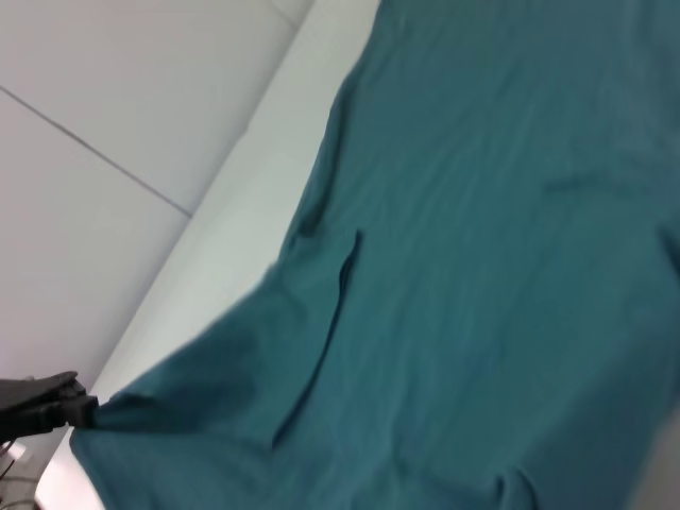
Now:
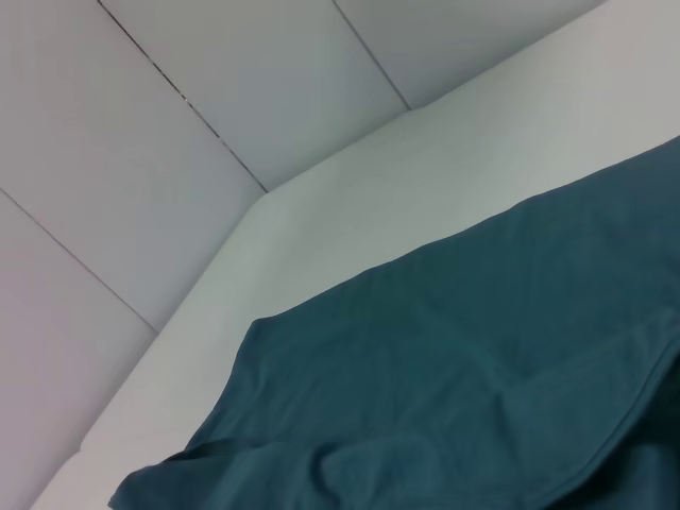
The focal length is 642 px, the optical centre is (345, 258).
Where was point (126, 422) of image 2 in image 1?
[283, 109]
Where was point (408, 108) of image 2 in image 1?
out of view
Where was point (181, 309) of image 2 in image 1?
[315, 17]
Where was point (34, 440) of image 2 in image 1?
[210, 133]
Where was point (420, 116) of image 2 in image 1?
out of view
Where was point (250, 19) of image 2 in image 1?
out of view
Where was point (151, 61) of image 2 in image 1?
out of view
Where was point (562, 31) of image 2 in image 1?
out of view
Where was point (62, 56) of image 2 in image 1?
out of view
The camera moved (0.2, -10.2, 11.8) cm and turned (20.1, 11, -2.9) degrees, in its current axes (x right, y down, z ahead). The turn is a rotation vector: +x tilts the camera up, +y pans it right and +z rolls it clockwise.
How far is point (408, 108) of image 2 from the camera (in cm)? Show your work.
In image 1: out of view, so can't triangulate
Depth by eye ≈ 100.5 cm
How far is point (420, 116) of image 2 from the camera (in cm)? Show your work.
In image 1: out of view, so can't triangulate
Depth by eye ≈ 96.0 cm
